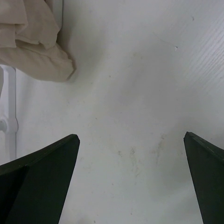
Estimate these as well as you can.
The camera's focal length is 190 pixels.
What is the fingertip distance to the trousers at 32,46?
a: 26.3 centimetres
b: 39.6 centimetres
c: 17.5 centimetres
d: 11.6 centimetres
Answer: a
